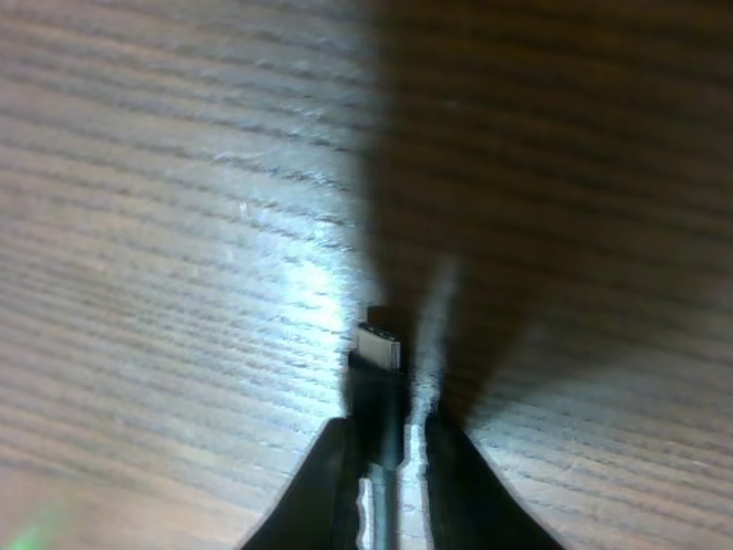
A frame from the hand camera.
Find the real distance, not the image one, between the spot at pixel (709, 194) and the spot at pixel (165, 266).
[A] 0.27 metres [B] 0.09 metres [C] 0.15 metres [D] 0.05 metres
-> [B] 0.09 metres
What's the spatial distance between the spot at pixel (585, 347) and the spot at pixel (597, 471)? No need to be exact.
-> 0.03 metres
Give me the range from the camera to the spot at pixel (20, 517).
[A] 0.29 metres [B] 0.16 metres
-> [B] 0.16 metres
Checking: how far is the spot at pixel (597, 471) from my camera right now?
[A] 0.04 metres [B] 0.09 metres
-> [B] 0.09 metres
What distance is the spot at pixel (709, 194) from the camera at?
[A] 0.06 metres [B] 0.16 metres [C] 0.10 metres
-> [A] 0.06 metres
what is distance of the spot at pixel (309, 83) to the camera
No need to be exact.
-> 0.07 metres
